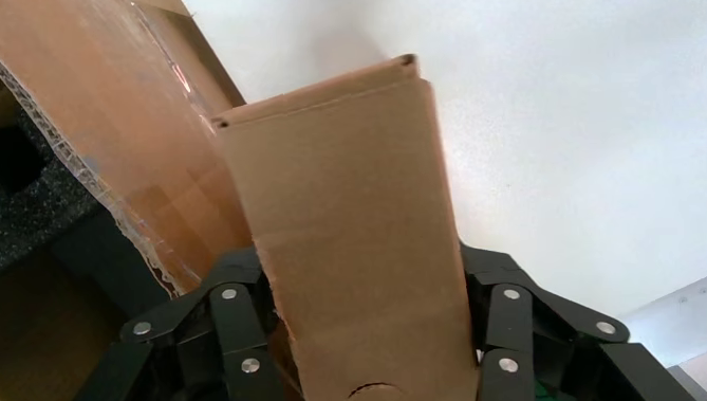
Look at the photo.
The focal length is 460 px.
The distance from the point at 635,160 to the small box near 354,229 is 0.335 m.
From the viewpoint of this photo, the small box near 354,229 is 0.120 m away.
From the lens, the point at 397,33 is about 0.338 m away.
From the viewpoint of this photo, the point at 116,181 is 0.156 m away.
